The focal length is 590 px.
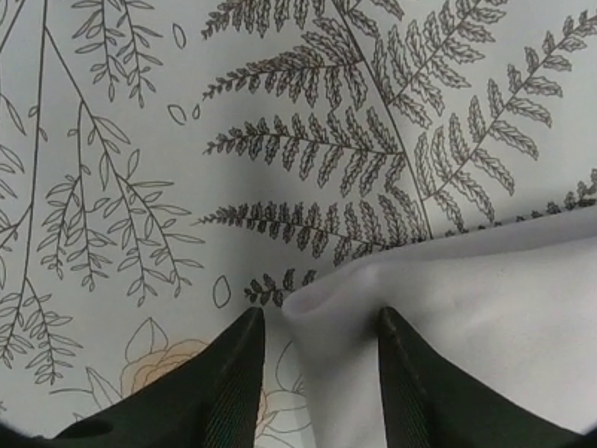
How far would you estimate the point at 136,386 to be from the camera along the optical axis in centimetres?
16.3

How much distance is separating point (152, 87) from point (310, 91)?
35mm

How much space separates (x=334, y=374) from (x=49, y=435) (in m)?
0.087

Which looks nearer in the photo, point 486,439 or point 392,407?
point 486,439

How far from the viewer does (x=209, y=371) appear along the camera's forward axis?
0.100 m

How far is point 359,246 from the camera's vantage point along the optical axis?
0.475 ft

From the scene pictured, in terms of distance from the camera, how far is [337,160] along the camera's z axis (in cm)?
13.7

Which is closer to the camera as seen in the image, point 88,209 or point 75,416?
point 88,209

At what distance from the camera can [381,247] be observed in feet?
0.475

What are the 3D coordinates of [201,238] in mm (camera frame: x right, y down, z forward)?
(-24, 4, 146)

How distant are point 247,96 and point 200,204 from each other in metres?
0.029

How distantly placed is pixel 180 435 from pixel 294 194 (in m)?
0.078

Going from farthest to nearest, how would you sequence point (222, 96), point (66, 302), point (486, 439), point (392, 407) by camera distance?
point (66, 302) → point (222, 96) → point (392, 407) → point (486, 439)

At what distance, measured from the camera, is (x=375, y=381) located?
0.499 feet

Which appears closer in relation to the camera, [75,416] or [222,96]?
[222,96]

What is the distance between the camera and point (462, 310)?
0.141m

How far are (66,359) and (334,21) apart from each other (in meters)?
0.112

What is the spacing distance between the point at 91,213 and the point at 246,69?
0.170ft

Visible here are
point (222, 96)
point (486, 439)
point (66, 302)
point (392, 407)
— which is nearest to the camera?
point (486, 439)

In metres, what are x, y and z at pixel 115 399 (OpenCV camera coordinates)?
(-0.052, 0.050, 0.165)

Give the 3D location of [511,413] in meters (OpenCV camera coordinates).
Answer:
(0.030, 0.026, 0.079)

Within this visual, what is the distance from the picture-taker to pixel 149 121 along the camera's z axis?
135 mm

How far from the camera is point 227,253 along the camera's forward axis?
14.7 cm
